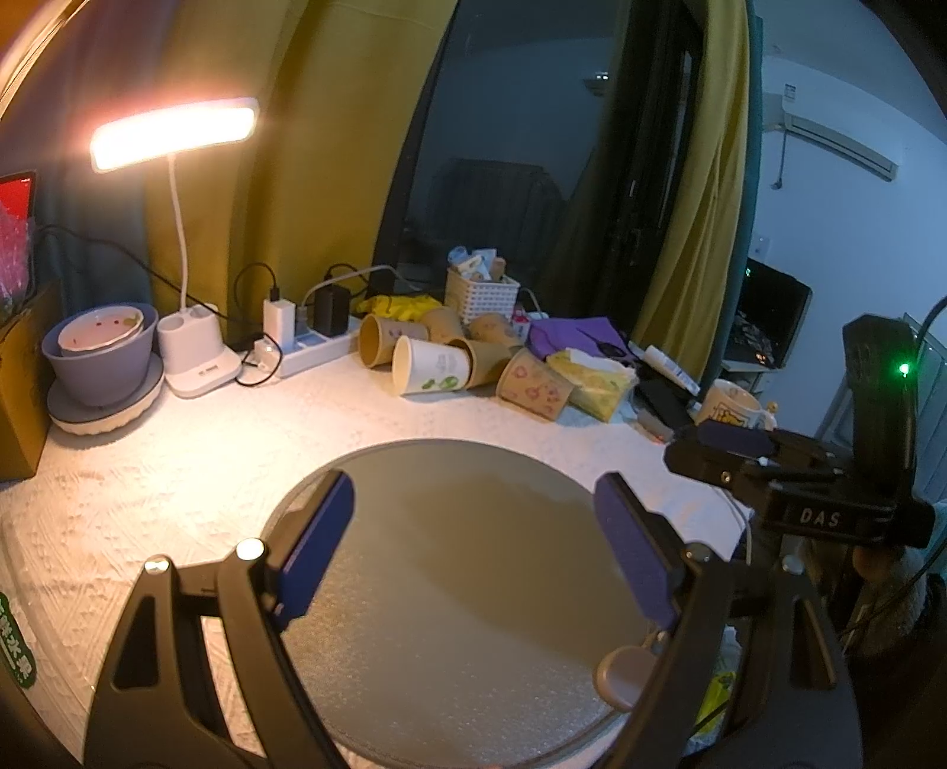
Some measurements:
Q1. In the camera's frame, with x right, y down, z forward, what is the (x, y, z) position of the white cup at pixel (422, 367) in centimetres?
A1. -5.7, -2.1, 41.6

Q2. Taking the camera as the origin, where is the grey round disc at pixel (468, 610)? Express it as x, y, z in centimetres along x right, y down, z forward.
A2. -0.2, 15.2, 21.1

